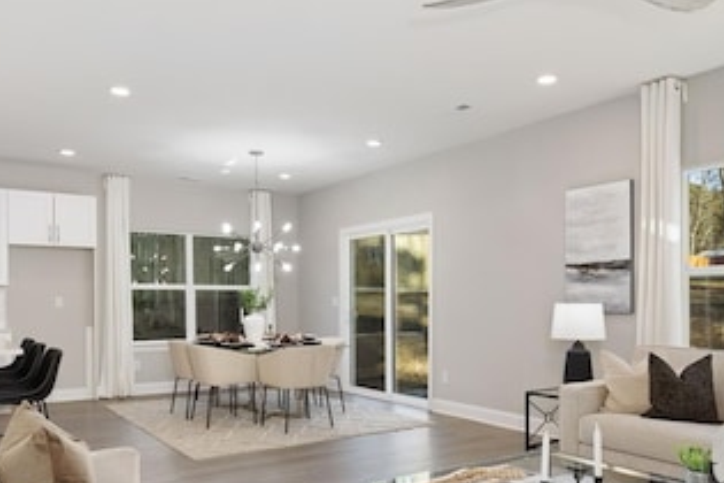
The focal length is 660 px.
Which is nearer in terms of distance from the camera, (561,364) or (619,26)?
(619,26)

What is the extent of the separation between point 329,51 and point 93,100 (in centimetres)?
218

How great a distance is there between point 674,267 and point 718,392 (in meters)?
1.16

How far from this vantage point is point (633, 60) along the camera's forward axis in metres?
4.51

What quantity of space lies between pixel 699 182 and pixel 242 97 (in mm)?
3513

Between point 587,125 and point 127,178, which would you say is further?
point 127,178

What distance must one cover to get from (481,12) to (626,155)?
2089 millimetres

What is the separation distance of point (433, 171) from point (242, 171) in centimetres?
238

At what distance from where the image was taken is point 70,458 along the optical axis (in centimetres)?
207

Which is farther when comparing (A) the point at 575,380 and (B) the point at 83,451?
(A) the point at 575,380

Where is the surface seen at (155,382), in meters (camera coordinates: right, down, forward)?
(-2.66, 1.85, 8.39)

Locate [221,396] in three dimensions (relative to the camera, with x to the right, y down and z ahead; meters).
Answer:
(-1.67, 1.89, 7.78)

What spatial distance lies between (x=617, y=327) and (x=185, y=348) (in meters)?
4.08

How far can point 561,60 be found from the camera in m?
4.52

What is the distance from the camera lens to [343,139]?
6.57 m

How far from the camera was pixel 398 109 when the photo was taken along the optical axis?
5.60 m

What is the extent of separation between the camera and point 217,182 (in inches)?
349

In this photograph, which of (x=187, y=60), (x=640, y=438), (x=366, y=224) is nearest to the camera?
(x=640, y=438)

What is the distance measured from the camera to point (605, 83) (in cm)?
500

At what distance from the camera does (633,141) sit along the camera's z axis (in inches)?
203

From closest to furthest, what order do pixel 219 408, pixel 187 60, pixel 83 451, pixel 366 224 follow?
pixel 83 451, pixel 187 60, pixel 219 408, pixel 366 224

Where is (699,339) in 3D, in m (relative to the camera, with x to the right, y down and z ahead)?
(2.50, 0.73, 4.74)

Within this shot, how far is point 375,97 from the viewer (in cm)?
529
